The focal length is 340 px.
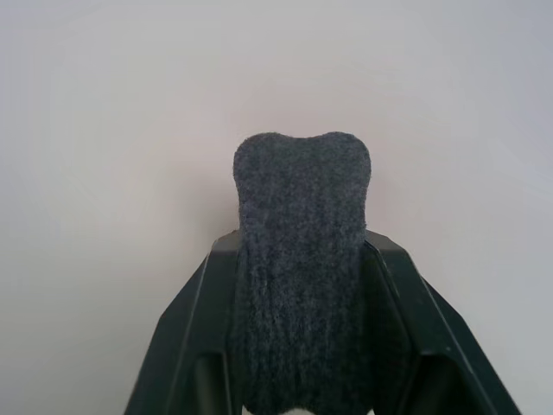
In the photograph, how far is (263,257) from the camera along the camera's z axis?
74 mm

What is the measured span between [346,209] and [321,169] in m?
0.01

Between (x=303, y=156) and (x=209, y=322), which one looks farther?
(x=303, y=156)

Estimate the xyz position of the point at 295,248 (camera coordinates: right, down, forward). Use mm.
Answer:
(5, 9, 74)

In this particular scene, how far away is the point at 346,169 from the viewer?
8.1 cm

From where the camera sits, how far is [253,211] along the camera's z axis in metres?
0.08

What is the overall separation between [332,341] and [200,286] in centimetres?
2.9

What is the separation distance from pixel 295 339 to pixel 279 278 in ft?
0.04

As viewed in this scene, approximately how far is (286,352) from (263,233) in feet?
0.08

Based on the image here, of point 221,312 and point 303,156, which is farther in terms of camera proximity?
point 303,156

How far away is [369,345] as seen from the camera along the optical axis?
0.226 feet

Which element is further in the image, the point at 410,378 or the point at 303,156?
the point at 303,156

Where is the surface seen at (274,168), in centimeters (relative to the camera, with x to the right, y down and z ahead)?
(0.0, -0.9, 8.1)

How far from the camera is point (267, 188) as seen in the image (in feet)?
0.26

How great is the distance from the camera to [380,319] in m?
0.06

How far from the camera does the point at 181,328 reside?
2.31 inches

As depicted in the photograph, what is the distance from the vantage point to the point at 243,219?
7.8 centimetres

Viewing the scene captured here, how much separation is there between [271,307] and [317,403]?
0.02 meters

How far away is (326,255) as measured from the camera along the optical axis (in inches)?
2.91

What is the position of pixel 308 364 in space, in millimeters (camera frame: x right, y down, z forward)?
(7, 32, 68)
